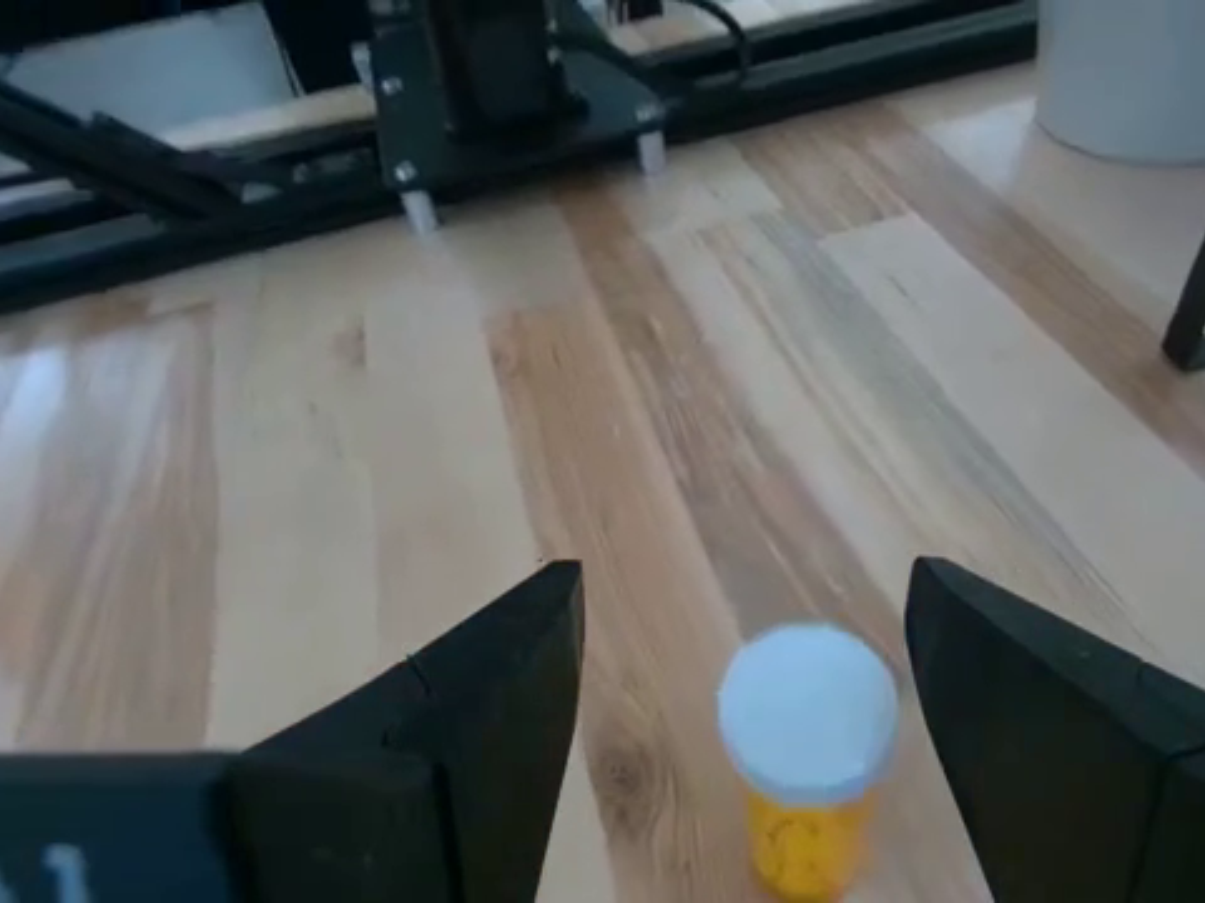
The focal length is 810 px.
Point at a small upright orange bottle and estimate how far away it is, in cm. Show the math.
Pixel: (807, 758)
Edge pixels: (734, 762), (884, 762)
Size in the image = 884 - 734 = 150 px
Actual size ≈ 2.1 cm
Distance from the camera = focal length × actual size / size in the image = 810 × 2.1 / 150 = 11.3 cm
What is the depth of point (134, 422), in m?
0.284
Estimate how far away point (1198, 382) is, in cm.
24.0
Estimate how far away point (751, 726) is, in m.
0.118
